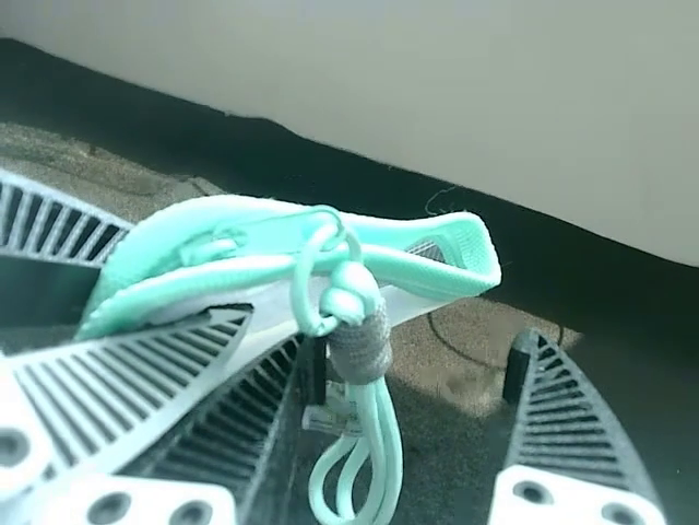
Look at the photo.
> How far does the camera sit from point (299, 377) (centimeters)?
11.4 cm
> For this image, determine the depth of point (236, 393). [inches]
3.9 in
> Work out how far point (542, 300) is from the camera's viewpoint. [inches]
15.2 in
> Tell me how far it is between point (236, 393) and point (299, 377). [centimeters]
1.9 cm
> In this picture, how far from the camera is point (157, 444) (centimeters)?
8.5 cm
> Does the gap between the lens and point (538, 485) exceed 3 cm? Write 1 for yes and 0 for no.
1
